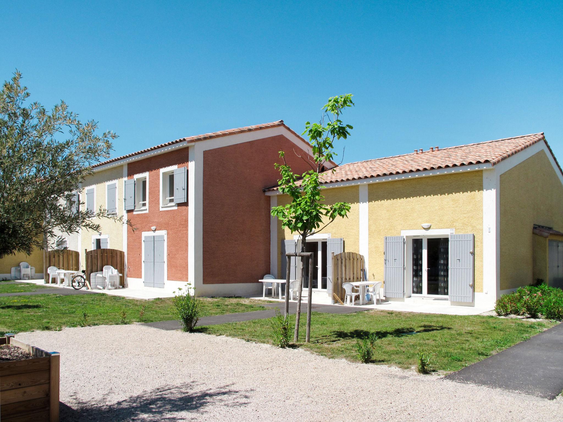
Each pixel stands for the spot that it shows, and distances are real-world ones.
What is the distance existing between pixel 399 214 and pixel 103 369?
992 cm

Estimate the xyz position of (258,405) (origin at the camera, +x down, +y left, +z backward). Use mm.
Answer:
(1988, 232, -4844)

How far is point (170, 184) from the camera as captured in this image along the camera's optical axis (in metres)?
17.6

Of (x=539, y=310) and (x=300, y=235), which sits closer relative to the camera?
(x=300, y=235)

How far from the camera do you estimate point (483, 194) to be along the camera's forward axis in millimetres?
12438

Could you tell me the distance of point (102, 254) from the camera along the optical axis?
62.1 ft

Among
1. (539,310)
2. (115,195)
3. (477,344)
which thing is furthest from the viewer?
(115,195)

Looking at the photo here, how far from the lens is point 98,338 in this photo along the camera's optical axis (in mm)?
8477

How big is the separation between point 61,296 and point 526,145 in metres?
15.4

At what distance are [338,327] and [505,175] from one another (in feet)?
22.5

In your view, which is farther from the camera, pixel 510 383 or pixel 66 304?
pixel 66 304

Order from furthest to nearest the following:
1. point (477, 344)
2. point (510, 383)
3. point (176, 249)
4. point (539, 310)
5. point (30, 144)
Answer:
1. point (176, 249)
2. point (539, 310)
3. point (477, 344)
4. point (510, 383)
5. point (30, 144)

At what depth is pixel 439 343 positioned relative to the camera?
25.7ft

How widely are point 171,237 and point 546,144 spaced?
520 inches

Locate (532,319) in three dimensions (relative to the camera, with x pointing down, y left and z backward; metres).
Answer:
(2.45, -5.66, -10.70)

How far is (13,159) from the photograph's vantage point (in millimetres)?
4398

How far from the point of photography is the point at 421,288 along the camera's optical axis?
45.5ft

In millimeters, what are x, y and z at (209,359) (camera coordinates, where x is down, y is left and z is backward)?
(2149, 1042, -6875)

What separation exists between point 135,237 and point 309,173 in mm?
12137

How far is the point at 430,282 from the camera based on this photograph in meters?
13.7

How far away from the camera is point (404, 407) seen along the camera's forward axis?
4.74 metres

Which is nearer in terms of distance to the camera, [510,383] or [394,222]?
[510,383]

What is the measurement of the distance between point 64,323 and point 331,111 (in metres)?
7.07
